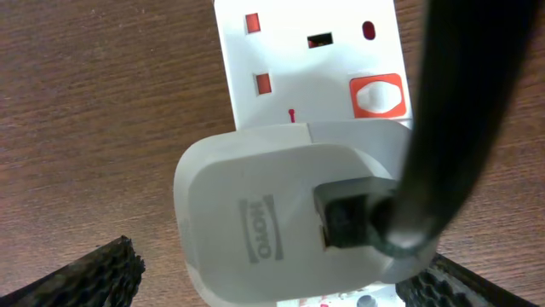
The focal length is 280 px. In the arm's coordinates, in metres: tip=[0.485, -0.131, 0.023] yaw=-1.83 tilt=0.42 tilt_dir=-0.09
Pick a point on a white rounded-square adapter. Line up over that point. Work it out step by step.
White rounded-square adapter: pixel (255, 188)
Going straight down, the gripper lands at: (269, 254)
Error right in the picture ≈ -0.002 m
Error up in the picture ≈ 0.026 m
Picture right, in the arm's axes = (cos(yaw), sin(yaw)) = (cos(-1.83), sin(-1.83)) = (-0.256, -0.967)
Picture up, in the arm's axes = (-sin(yaw), cos(yaw)) = (0.967, -0.256)
Move = error right × picture right + error up × picture up = -0.002 × (-0.256, -0.967) + 0.026 × (0.967, -0.256) = (0.026, -0.005) m
New position = tip + move = (0.485, -0.131) + (0.026, -0.005) = (0.511, -0.136) m
Distance to move = √(0.026² + (-0.005)²) = 0.026 m
Lined up already (within 0.02 m)? 0.026 ≥ 0.02, so no
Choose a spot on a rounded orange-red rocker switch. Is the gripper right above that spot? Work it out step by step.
Rounded orange-red rocker switch: pixel (375, 96)
Going straight down, the gripper lands at: (269, 254)
Error right in the picture ≈ 0.039 m
Error up in the picture ≈ 0.056 m
Picture right, in the arm's axes = (cos(yaw), sin(yaw)) = (cos(-1.83), sin(-1.83)) = (-0.256, -0.967)
Picture up, in the arm's axes = (-sin(yaw), cos(yaw)) = (0.967, -0.256)
Move = error right × picture right + error up × picture up = 0.039 × (-0.256, -0.967) + 0.056 × (0.967, -0.256) = (0.044, -0.052) m
New position = tip + move = (0.485, -0.131) + (0.044, -0.052) = (0.529, -0.183) m
Distance to move = √(0.044² + (-0.052)²) = 0.068 m
Lined up (within 0.02 m)? 0.068 ≥ 0.02, so no
